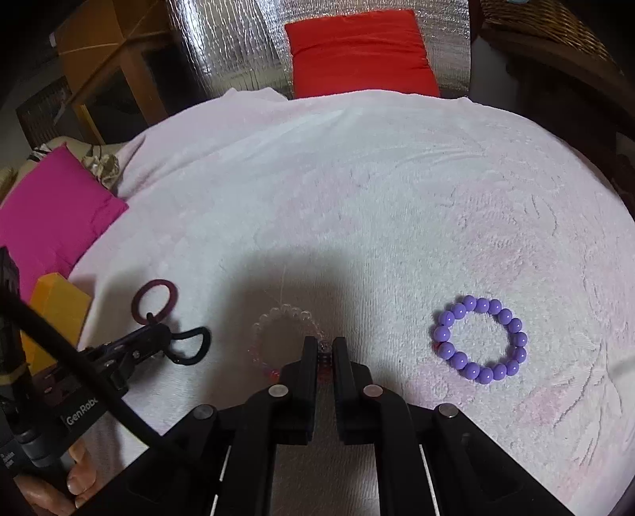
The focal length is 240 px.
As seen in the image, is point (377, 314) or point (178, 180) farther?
point (178, 180)

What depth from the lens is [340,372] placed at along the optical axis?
92 mm

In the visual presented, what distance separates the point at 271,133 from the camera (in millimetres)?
350

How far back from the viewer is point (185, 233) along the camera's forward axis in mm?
232

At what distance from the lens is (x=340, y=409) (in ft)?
0.243

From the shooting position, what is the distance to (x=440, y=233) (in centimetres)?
16.4

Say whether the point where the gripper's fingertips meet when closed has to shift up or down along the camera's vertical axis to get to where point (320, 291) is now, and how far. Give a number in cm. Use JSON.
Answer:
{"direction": "up", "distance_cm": 2.9}

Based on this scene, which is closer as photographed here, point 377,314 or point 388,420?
point 388,420

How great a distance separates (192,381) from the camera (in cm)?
14.1

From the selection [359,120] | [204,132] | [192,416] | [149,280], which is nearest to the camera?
[192,416]

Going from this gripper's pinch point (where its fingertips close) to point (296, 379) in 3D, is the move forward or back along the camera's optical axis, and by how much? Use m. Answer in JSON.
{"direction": "back", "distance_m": 0.042}

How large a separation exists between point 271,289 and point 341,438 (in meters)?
0.118

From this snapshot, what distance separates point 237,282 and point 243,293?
13 mm

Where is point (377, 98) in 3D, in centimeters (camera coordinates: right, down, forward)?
(11.0, -35.9, 37.6)

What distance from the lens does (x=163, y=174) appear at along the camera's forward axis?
39.4cm

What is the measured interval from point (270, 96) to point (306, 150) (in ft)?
0.986

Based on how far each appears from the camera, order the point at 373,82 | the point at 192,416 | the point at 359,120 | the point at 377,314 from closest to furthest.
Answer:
the point at 192,416
the point at 377,314
the point at 359,120
the point at 373,82

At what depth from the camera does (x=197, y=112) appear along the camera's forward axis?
407 mm

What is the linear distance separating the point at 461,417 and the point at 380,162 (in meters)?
0.236

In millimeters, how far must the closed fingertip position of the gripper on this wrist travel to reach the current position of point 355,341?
19

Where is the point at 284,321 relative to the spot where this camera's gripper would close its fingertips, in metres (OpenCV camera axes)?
(-0.024, -0.010, 0.021)

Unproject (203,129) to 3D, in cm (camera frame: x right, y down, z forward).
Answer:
(-24.4, -31.0, 38.9)

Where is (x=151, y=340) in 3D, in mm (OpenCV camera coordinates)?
(-119, 42, 137)

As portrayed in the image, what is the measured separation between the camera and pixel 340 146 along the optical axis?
263 millimetres

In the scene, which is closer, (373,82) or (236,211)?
(236,211)

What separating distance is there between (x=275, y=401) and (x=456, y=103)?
1.876 feet

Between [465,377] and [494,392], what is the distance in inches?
0.88
